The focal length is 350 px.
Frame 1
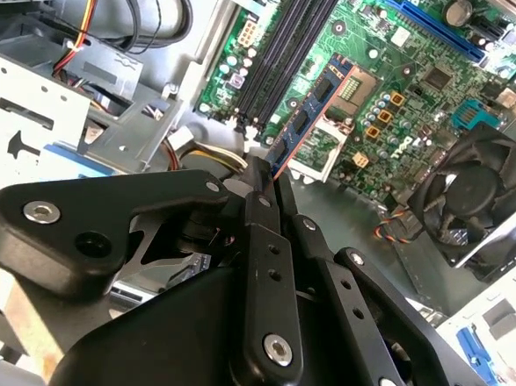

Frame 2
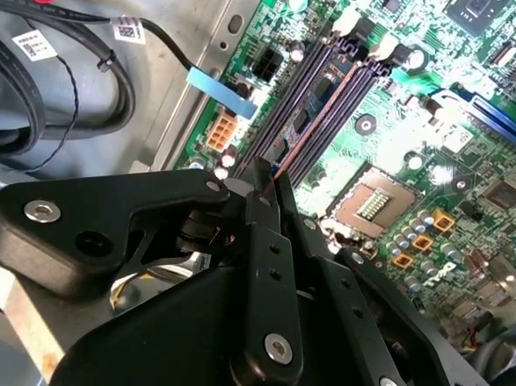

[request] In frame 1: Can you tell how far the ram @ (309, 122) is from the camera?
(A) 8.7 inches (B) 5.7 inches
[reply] B
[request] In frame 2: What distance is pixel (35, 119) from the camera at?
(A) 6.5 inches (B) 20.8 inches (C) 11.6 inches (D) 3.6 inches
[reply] A
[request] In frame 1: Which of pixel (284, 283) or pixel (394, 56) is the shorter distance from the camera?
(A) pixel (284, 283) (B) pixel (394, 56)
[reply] A
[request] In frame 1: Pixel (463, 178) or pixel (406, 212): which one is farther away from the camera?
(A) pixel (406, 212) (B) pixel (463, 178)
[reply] A
